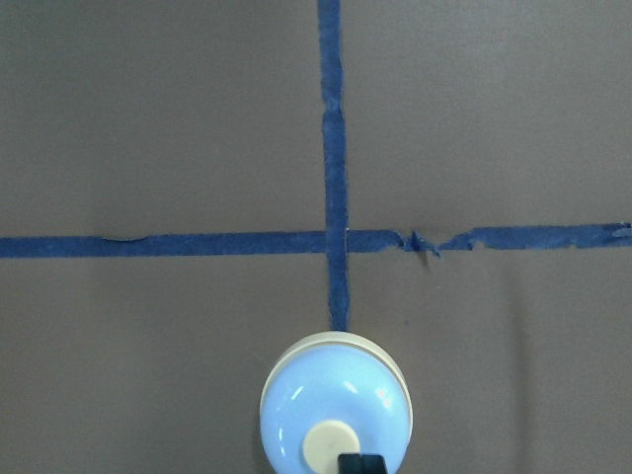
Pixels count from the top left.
(1) Need depth of the spot at pixel (568, 409) from the camera.
Solution: Roughly 19.6cm from the viewpoint.
(2) How far away from the viewer does the spot at pixel (21, 221) sit?
Solution: It's roughly 21.7cm from the lens.
(3) ok so the spot at pixel (389, 427) and the spot at pixel (350, 201), which one is further away from the camera in this shot
Solution: I think the spot at pixel (350, 201).
(4) Guess how far the spot at pixel (58, 459) is from the lens.
Solution: I'd estimate 21.5cm.
(5) If I'm looking through this camera, how far away is the spot at pixel (460, 227)?
Solution: The camera is 20.0cm from the spot at pixel (460, 227).
